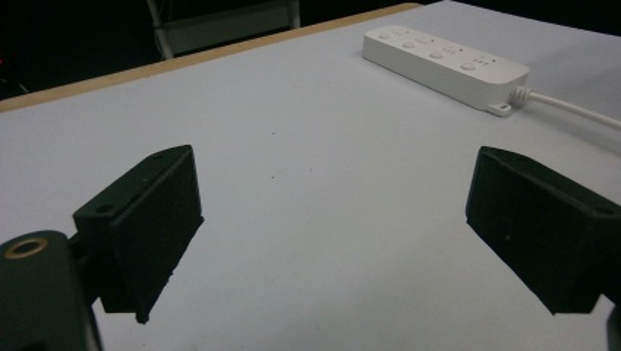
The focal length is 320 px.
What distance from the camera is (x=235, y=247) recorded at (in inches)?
8.56

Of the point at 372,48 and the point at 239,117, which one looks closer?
the point at 239,117

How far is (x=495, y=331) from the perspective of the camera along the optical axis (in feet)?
0.55

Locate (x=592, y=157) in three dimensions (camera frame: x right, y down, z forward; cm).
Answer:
(24.1, -1.6, 27.0)

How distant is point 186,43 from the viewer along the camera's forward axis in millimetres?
1669

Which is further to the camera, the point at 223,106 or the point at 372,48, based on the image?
the point at 372,48

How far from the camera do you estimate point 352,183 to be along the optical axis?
10.26 inches

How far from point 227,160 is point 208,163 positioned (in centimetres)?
1.7

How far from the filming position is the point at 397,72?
1.336ft

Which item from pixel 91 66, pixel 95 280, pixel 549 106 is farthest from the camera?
pixel 91 66

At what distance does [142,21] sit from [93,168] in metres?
1.61

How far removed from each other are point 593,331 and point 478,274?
0.189 feet

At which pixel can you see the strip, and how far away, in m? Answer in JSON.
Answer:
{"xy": [445, 65], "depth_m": 0.351}

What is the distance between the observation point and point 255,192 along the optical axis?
258 millimetres

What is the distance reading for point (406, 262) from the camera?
202 mm

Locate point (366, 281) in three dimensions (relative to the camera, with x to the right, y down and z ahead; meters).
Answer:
(0.034, 0.065, 0.194)

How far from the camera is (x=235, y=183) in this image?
26.7 cm

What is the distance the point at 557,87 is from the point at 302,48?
34.0cm
